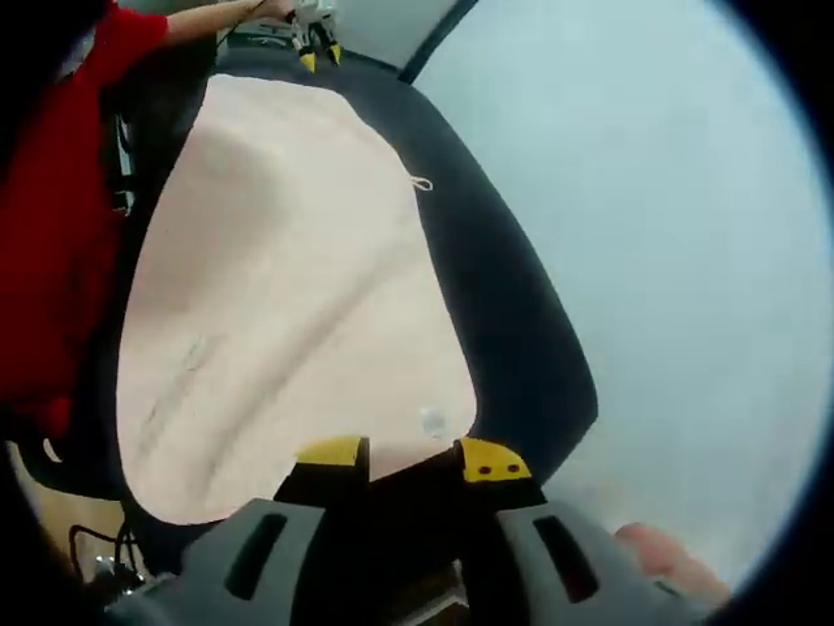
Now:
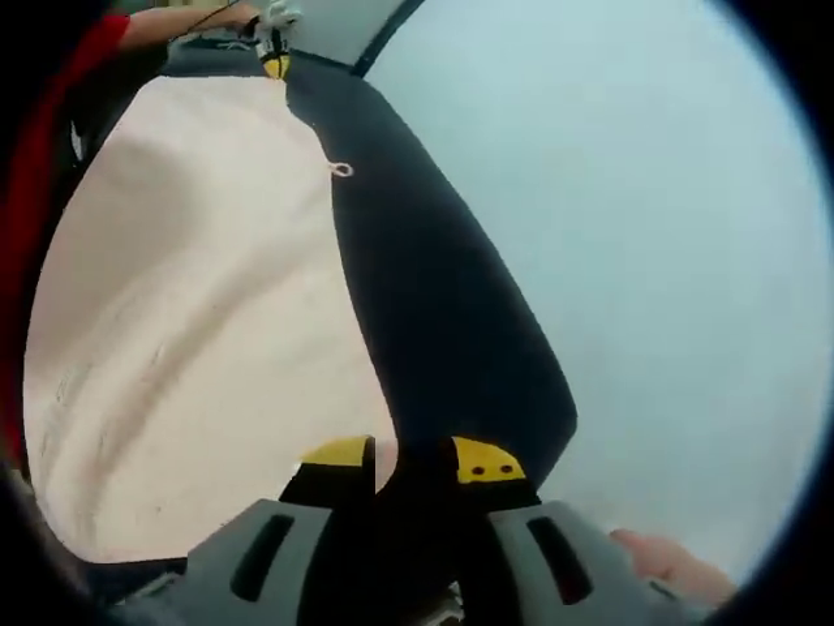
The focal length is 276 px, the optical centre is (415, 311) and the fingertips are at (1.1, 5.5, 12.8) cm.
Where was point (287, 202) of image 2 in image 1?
[382, 214]
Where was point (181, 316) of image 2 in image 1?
[304, 306]
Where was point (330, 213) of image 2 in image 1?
[419, 224]
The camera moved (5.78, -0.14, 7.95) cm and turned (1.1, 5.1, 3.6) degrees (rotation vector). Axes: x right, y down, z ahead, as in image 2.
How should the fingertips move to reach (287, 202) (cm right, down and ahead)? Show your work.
Same point in image 1: (382, 214)
Lens distortion: too large to triangulate
Depth by eye: about 25.2 cm
Right of the camera: about -13.5 cm
Down from the camera: about -11.5 cm
From the fingertips = (right, down, depth) - fingertips = (-13.5, -11.5, 25.2) - (1.1, 5.5, 12.8) = (-14.6, -17.0, 12.4) cm
Between the fingers? no
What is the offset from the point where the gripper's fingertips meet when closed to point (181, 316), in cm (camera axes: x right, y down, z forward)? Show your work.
Same point in image 1: (304, 306)
Lens distortion: too large to triangulate
Depth by eye: about 14.6 cm
Right of the camera: about -16.8 cm
Down from the camera: about 0.3 cm
From the fingertips = (right, down, depth) - fingertips = (-16.8, 0.3, 14.6) - (1.1, 5.5, 12.8) = (-17.9, -5.2, 1.8) cm
Between the fingers? no
